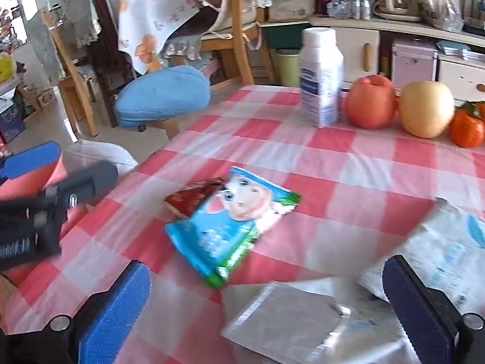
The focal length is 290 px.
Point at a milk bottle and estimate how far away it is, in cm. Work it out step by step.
Location: (321, 79)
Endpoints: (299, 77), (343, 77)
Size in the image = 343 - 299 = 44 px
Real size ≈ 5.9 cm
Distance from the camera = focal length · real size / size in the image = 290 · 5.9 / 44 = 38.9 cm
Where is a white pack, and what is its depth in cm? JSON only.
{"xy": [450, 245], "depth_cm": 19.3}
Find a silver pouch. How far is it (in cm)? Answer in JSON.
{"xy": [285, 325], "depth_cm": 15.7}
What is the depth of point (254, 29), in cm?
143.8
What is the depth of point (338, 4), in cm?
115.3
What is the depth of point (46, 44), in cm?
120.0
